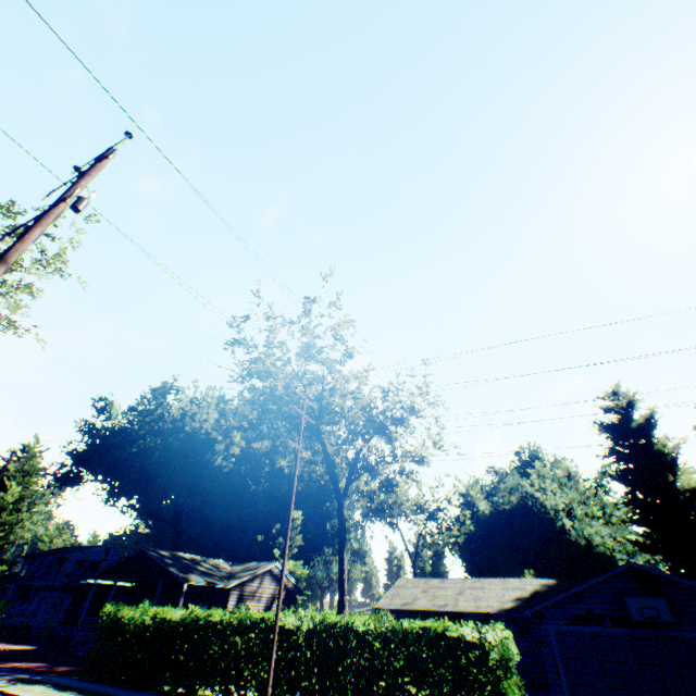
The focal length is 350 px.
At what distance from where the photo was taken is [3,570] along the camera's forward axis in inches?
1411

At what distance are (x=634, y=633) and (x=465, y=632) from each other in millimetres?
11899

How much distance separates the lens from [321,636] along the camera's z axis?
44.3ft

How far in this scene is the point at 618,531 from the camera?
42.5 m

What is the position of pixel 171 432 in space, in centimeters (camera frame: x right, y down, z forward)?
(-2793, 1332, 5500)

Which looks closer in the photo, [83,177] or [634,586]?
[83,177]

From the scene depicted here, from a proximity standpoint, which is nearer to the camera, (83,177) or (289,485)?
(83,177)

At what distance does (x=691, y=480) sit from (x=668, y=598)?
2222cm

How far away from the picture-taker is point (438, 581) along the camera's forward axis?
1132 inches

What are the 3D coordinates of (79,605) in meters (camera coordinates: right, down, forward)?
(-26.38, 25.31, 34.25)

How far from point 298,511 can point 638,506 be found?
137 feet

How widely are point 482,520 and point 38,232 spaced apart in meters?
58.5

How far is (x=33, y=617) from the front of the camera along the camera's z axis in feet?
149

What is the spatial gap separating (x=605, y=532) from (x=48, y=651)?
52.9 m

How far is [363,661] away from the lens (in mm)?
13703

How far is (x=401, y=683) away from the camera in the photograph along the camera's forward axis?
11812mm

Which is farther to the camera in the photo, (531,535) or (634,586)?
(531,535)

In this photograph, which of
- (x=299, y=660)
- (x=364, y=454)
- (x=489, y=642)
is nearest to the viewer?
(x=489, y=642)

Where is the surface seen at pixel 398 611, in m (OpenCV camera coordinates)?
(3.67, 19.12, 25.23)

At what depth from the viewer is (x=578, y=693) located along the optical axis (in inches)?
643

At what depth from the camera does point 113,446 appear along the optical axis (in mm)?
62188

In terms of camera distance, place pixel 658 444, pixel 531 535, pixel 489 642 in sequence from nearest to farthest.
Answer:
1. pixel 489 642
2. pixel 658 444
3. pixel 531 535

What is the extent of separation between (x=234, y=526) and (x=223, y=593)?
87.1 feet
